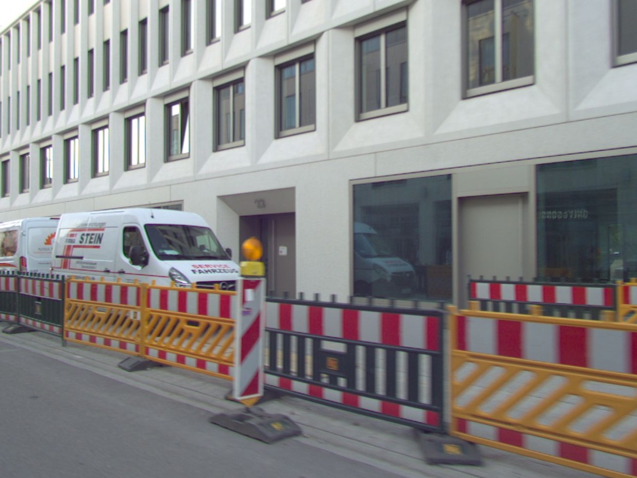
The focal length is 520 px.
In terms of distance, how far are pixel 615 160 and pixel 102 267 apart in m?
9.46

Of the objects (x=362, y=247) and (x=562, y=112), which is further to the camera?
(x=362, y=247)

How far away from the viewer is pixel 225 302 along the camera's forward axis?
566 centimetres

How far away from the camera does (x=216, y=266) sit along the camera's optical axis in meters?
9.95

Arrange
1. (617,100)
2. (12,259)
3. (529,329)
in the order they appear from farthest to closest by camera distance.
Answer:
(12,259) → (529,329) → (617,100)

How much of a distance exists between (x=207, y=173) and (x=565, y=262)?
10.1 metres

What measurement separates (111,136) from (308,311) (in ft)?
36.6

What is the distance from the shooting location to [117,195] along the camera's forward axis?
60.5 ft

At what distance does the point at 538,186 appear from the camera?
9.09 metres

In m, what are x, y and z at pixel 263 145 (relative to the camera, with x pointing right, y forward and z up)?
(-1.48, 13.71, 2.41)

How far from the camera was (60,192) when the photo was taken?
71.6ft

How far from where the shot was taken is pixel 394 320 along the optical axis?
427 inches

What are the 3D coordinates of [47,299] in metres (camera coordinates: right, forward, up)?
(-4.55, 8.46, -0.98)

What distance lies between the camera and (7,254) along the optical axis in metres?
14.1

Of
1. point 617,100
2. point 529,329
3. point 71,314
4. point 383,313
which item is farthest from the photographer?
point 383,313

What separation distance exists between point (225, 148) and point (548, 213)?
9249mm

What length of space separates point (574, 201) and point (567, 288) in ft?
5.41

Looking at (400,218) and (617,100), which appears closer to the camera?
(617,100)

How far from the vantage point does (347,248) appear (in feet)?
38.7

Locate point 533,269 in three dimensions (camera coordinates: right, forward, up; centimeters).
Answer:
(375, 937, -52)

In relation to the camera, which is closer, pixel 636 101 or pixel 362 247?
pixel 636 101

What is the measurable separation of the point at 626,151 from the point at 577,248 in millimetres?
1644

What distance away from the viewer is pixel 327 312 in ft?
39.4
